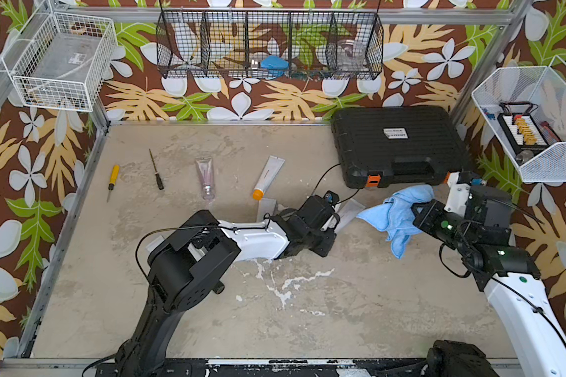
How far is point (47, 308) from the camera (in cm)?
86.8
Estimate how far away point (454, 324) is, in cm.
83.7
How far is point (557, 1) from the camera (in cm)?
83.5
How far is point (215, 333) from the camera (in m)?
0.821
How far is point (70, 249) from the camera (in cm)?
96.7
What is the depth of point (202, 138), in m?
1.202
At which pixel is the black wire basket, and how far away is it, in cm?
(216, 38), 100.5 cm
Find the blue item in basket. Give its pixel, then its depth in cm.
(275, 64), 96.3 cm
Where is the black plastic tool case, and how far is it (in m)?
(383, 145), 1.102 m
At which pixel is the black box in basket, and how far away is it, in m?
(519, 128), 0.847 m
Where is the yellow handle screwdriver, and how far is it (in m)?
(115, 171), 1.093 m
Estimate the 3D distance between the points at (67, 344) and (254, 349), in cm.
41.3
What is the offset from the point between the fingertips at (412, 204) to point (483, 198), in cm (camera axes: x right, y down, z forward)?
2.9, -3.6, -21.2
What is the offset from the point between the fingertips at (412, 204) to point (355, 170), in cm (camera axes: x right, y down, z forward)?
-7.5, -7.1, 19.6
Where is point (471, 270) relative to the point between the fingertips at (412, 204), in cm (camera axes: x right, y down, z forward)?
-0.9, 7.2, -24.4
